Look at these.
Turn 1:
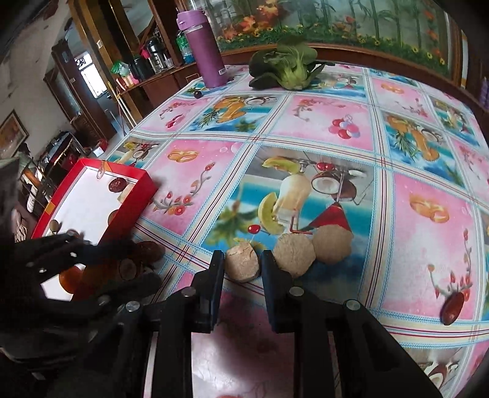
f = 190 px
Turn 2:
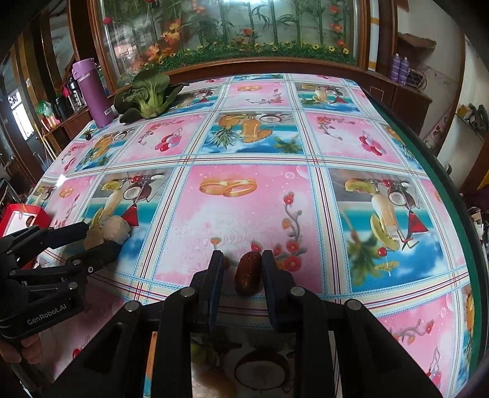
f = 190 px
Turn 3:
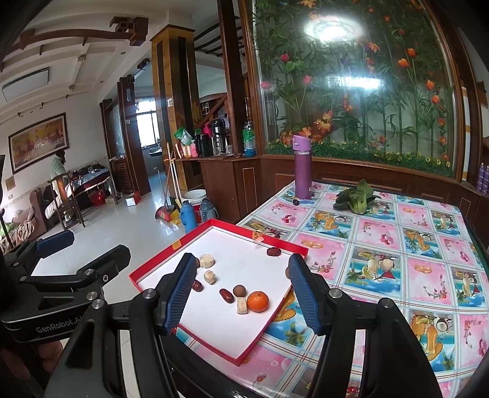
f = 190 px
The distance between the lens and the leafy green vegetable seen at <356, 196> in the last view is 48 centimeters.
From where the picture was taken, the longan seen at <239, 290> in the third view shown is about 29 centimeters away.
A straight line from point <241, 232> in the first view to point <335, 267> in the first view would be 8 centimeters long.
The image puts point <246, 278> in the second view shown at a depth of 11 centimeters.
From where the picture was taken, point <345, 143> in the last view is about 124 centimeters away.
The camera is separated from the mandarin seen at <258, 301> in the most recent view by 25 centimeters.
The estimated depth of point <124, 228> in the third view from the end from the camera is 17 centimeters.
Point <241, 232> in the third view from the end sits 15 centimeters from the camera.
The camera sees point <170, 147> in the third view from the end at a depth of 25 centimeters.
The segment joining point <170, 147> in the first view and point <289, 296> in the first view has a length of 25 centimeters.
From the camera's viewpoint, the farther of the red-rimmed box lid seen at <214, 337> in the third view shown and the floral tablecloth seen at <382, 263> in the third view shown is the floral tablecloth.
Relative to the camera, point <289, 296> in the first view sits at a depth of 7 centimeters.
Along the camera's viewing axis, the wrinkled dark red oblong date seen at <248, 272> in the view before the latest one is 11 centimeters out.
